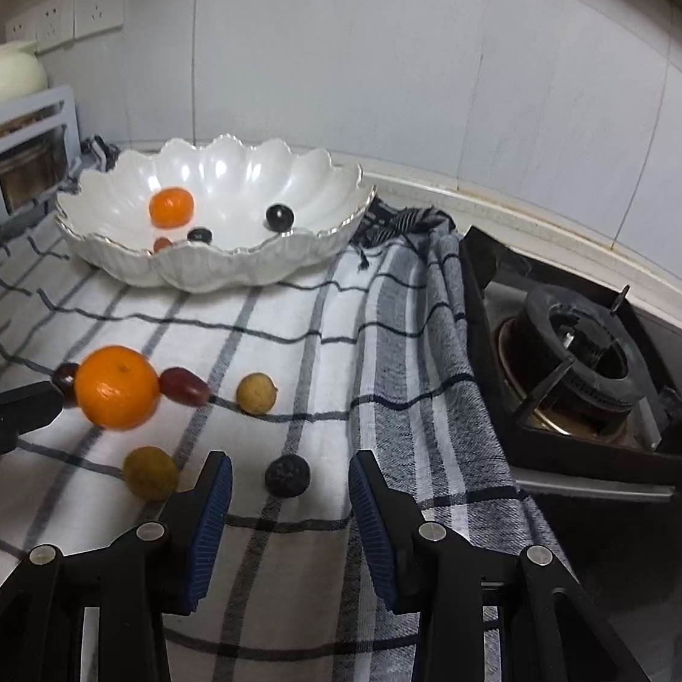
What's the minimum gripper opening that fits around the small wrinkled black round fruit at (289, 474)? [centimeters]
2.2 cm

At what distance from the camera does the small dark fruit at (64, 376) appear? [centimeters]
18.8 cm

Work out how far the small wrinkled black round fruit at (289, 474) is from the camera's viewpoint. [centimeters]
16.9 cm

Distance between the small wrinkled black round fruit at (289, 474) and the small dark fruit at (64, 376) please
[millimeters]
139 mm

